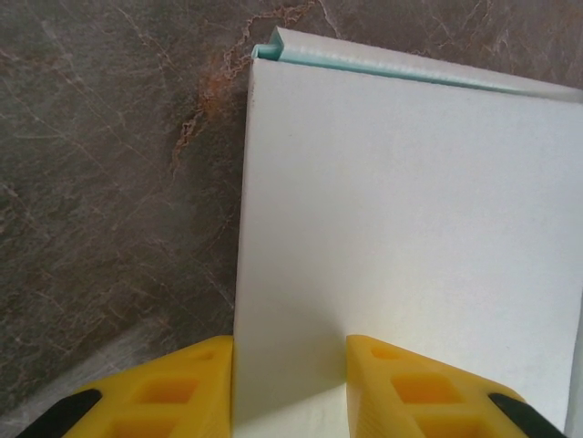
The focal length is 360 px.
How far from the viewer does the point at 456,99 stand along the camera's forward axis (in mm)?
105

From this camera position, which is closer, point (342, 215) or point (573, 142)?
point (342, 215)

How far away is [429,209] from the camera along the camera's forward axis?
10.6 centimetres

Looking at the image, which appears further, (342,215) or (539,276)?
(539,276)

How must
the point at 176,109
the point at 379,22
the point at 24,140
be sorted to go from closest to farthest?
the point at 24,140, the point at 176,109, the point at 379,22

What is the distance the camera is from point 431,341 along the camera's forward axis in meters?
0.110

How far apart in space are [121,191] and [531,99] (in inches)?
5.15

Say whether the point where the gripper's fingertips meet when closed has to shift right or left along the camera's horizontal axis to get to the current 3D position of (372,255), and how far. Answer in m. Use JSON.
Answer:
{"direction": "right", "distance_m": 0.022}

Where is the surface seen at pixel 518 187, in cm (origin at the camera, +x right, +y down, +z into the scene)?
(7.7, -1.1, 11.8)

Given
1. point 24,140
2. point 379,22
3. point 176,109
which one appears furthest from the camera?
point 379,22

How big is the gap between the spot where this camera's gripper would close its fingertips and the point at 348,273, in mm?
26

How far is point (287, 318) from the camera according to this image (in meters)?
0.091

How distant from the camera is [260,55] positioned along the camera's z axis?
9.1 centimetres

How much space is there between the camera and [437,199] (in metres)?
0.107

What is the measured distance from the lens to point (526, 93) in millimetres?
116

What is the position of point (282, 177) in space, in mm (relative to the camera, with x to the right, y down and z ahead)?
(-1, -11, 89)

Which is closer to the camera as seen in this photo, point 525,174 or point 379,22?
point 525,174

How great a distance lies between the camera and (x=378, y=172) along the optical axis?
0.099 metres

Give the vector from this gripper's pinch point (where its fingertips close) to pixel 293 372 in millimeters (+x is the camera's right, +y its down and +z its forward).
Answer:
(1, 5, -1)

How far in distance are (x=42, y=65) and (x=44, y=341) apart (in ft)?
0.232

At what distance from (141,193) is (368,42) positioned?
0.385 feet

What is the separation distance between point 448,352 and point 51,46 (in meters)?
0.142

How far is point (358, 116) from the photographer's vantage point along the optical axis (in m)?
0.095

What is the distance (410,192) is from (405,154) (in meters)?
0.011

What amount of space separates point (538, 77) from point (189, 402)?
0.321 meters

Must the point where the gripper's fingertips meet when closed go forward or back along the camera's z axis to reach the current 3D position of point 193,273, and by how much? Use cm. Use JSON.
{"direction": "forward", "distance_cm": 2.2}

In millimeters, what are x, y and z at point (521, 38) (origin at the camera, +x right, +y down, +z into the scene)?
(162, -125, 245)
